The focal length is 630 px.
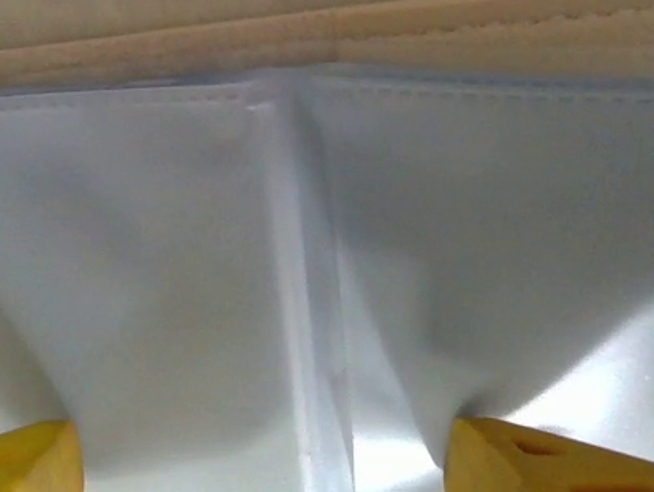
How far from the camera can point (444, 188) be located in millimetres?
78

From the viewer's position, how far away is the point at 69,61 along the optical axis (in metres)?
0.076

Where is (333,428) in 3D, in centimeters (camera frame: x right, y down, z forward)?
(0.1, 2.6, 9.3)

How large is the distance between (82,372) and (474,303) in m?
0.055

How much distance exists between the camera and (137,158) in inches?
2.86

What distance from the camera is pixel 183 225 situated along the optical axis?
0.252 ft

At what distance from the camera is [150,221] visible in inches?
3.01

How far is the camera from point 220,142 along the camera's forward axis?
72 mm

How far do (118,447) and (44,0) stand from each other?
64 mm

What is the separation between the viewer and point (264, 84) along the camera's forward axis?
0.233 feet

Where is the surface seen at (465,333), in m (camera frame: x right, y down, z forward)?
(0.018, 0.012, 0.087)

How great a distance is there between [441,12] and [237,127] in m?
0.026

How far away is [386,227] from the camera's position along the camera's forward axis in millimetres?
80

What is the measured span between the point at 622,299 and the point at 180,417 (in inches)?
2.42

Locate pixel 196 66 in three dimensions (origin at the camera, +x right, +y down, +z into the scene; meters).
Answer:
(-0.016, -0.022, 0.075)

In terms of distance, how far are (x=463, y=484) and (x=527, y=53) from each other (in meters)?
0.058

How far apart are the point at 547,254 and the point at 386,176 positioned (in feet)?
0.075

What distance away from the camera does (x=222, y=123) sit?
71 millimetres
